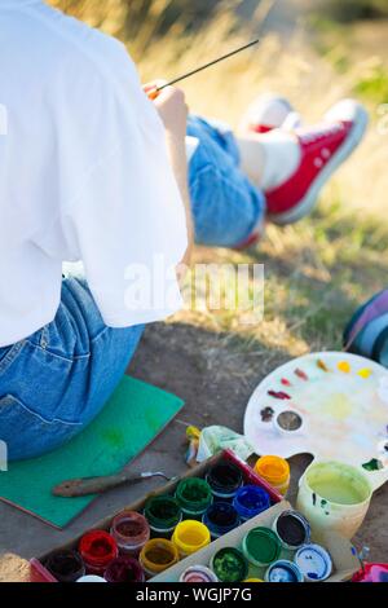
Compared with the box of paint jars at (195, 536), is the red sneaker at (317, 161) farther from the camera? Yes
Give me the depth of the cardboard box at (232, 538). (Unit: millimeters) 1169 mm
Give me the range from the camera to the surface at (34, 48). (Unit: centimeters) 101.2 cm
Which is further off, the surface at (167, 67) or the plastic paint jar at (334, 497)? The surface at (167, 67)
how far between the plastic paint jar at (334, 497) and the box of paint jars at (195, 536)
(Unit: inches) 7.0 in
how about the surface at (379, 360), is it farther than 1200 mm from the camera Yes
